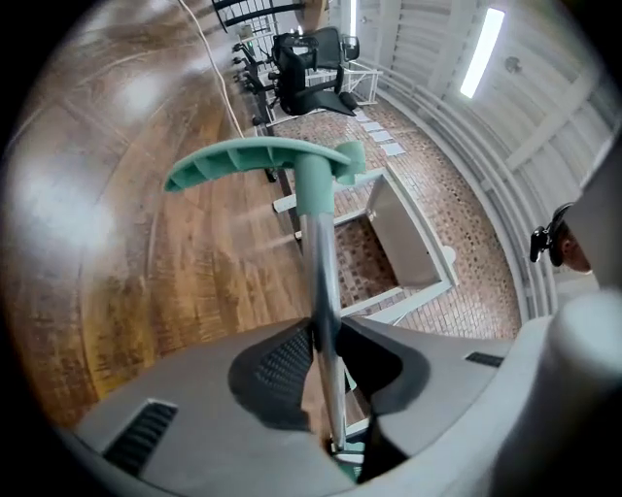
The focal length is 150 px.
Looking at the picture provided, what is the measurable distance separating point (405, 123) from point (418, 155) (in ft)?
2.521

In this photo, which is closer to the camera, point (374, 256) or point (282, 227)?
point (282, 227)

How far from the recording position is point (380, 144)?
5.106 feet

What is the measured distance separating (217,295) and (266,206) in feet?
1.734

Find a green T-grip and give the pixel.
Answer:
(267, 160)

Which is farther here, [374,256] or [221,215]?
[374,256]

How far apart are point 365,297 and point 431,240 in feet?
2.276

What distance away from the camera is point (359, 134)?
163.0 cm

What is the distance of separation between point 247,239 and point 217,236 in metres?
0.115

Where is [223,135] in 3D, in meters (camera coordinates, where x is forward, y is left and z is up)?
(0.317, 0.271, 0.311)

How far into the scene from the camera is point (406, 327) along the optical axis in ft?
3.345

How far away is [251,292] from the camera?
0.260 meters

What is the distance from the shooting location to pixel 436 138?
156.5 cm

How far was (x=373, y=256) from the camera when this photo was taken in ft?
3.963

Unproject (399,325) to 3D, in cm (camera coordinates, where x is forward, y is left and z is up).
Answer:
(103.3, -67.9, -68.1)

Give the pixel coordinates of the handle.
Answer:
(321, 281)

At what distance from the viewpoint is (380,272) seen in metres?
1.167

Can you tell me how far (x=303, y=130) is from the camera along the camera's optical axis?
68.34 inches

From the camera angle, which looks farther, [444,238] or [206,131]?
[444,238]
